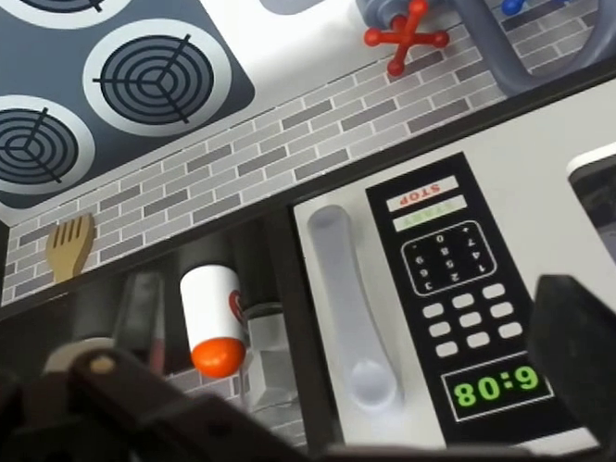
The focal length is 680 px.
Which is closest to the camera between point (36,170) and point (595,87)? Point (595,87), I think.
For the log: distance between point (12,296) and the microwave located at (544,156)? About 46.4 centimeters apart.
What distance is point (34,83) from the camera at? About 50.7 centimeters from the camera.
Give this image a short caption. Toy kitchen with stovetop and microwave
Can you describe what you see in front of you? I see a toy kitchen, tilted in my view, with a printed stovetop, a grey brick-patterned backsplash, a faucet with a red handle, a microwave with a black keypad panel, and a dark shelf holding a white bottle with an orange cap.
